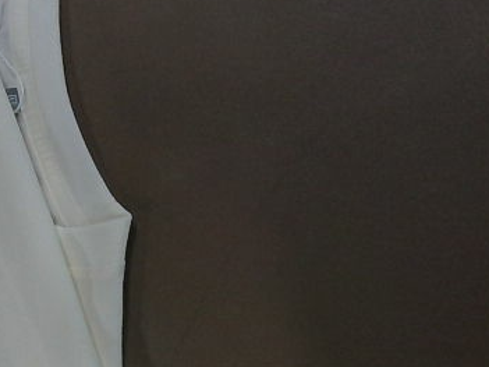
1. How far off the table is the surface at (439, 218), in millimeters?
Its height is 0 millimeters.
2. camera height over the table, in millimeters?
The camera is at 284 millimeters.
